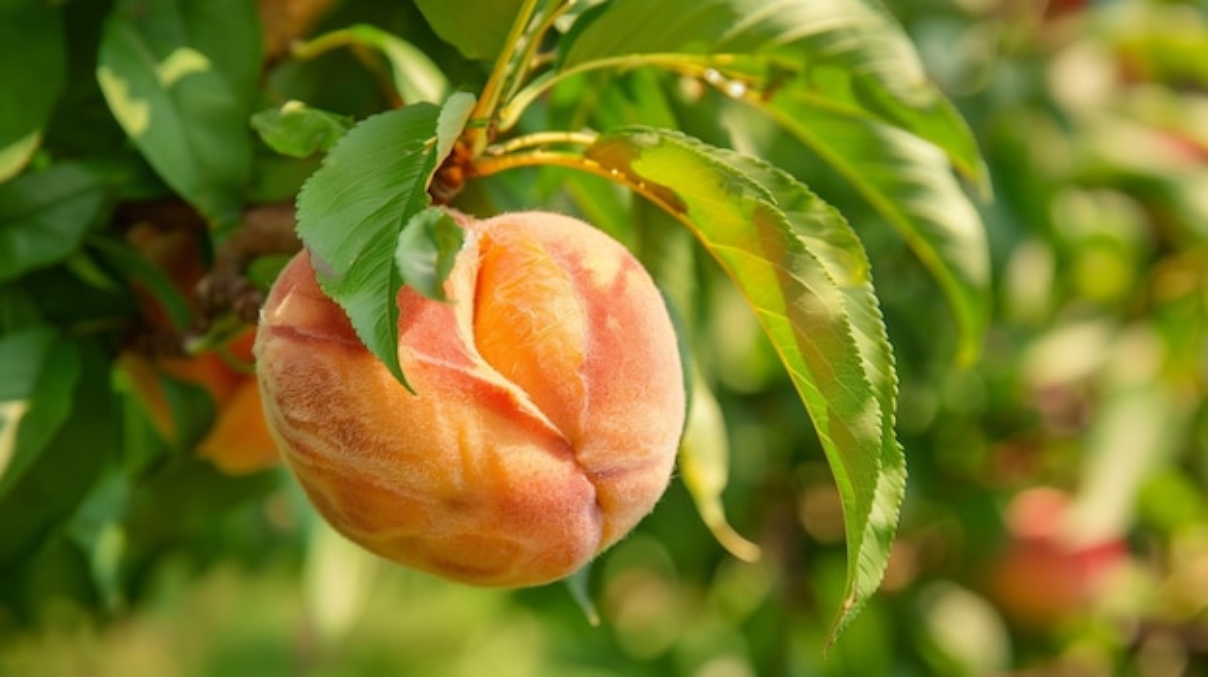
How much jaw opening does the peach at (483,406) require? Measure in centimeters. Tell me briefly.

Looks like 7.1 cm.

So how far away from us is the peach at (483,406) in this picture? Measure in centimeters. Answer in a sentence.

It's 39.5 cm away.

what's the real distance the green leaf at (796,313) to the peach at (483,406)
Measure in centimeters. Tell me briefly.

~5.6 cm

the depth at the green leaf at (796,313)? Measure in centimeters. Tell me briefly.

Close to 40.0 cm.

